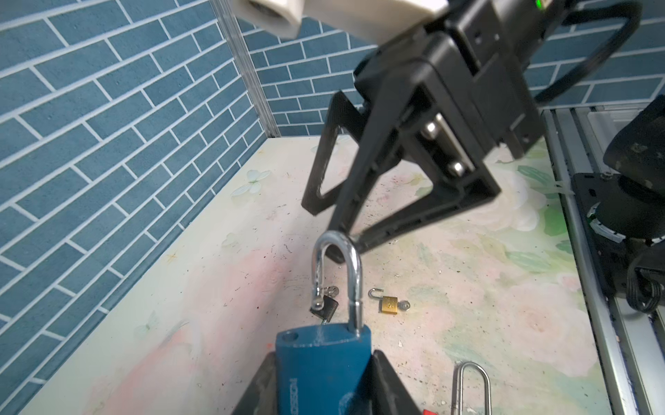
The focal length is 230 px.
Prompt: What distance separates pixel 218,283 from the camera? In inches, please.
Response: Approximately 16.8 inches.

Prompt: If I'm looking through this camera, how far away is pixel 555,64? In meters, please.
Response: About 0.441 meters.

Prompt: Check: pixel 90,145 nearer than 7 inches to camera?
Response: no

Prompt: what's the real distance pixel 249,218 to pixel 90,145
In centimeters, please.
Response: They're about 30.0 centimeters apart.

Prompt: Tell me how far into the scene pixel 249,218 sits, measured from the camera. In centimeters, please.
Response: About 52.5 centimeters.

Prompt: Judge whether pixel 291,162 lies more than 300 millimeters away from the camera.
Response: yes

